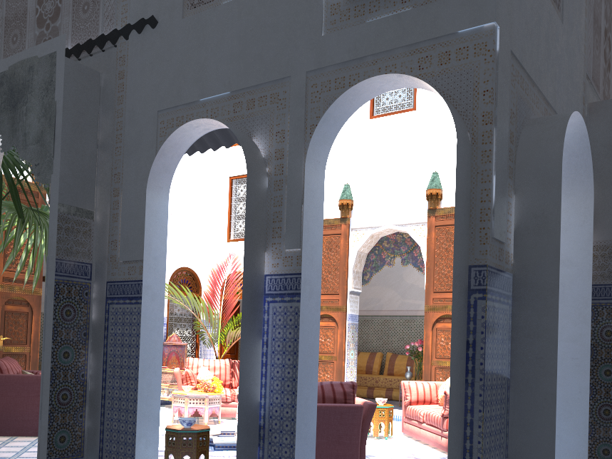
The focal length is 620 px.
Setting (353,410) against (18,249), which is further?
(18,249)

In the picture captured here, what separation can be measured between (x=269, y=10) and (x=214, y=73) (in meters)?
0.40

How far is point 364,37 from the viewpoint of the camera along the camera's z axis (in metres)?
2.74

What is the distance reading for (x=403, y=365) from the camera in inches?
375

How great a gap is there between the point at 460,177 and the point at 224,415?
5.41 m

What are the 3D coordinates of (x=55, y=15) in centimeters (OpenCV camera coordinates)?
(-154, -130, 413)

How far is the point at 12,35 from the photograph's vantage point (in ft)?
14.4

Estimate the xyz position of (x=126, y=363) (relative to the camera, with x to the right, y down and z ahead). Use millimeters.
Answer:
(-962, 715, 3284)

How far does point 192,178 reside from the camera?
908 cm

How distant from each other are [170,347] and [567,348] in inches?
246

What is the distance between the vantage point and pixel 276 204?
287cm

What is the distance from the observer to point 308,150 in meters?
2.64

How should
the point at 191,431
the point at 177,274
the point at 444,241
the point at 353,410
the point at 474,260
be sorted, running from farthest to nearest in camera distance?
the point at 177,274 → the point at 444,241 → the point at 191,431 → the point at 353,410 → the point at 474,260

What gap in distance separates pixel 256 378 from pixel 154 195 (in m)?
1.10

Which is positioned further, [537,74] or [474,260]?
[537,74]

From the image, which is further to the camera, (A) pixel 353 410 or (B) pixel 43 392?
(A) pixel 353 410

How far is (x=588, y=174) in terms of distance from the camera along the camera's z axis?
3.01m

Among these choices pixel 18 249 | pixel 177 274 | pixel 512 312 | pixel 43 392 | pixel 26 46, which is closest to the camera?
pixel 512 312

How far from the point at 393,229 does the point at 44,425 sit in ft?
17.8

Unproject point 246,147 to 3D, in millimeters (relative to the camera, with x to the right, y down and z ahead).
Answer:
(-266, -356, 2878)

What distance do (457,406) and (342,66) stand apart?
1503 mm

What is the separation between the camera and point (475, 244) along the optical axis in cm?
230

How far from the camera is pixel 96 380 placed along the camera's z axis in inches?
135
